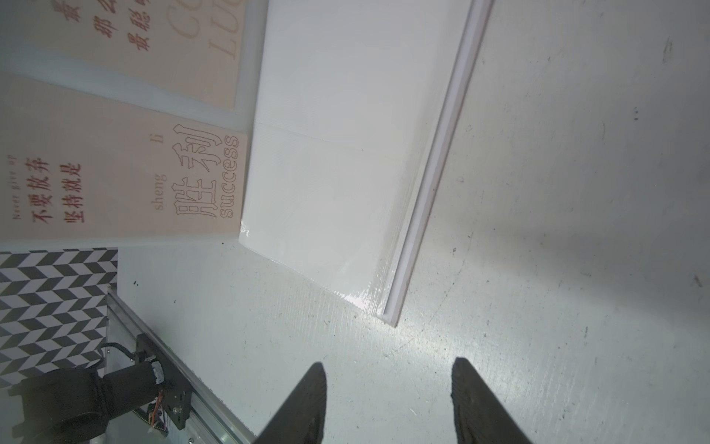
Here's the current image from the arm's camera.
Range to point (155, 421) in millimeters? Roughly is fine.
430
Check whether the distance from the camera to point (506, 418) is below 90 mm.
Yes.
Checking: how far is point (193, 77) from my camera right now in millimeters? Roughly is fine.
219
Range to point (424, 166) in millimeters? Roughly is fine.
181
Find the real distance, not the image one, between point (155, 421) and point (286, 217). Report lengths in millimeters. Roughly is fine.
464
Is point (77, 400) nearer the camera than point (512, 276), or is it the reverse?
point (512, 276)
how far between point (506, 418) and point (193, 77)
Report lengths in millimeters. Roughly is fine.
296
